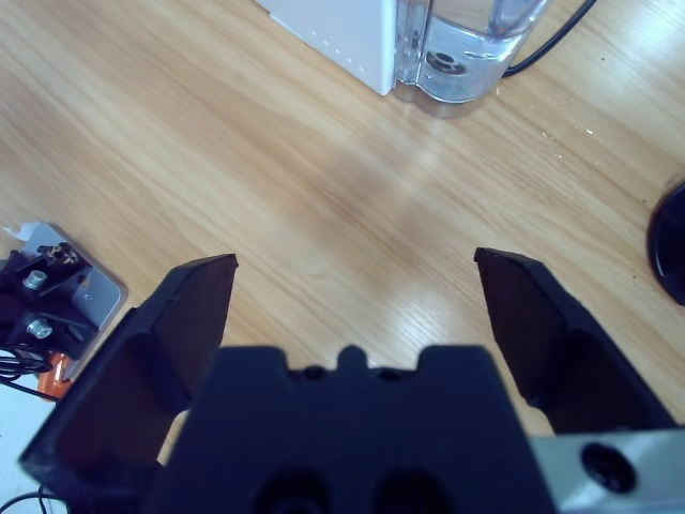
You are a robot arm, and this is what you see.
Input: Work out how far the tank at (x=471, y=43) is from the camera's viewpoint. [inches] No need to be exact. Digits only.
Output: 7
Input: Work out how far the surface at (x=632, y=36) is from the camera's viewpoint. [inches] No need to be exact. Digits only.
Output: 10
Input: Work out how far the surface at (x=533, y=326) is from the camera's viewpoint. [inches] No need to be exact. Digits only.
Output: 3
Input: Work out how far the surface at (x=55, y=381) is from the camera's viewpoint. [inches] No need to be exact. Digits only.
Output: 11
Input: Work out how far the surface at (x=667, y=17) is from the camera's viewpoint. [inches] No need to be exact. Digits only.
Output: 10
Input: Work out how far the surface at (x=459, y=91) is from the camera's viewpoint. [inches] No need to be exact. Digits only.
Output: 9
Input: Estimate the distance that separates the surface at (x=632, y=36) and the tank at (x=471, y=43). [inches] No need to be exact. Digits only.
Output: 7
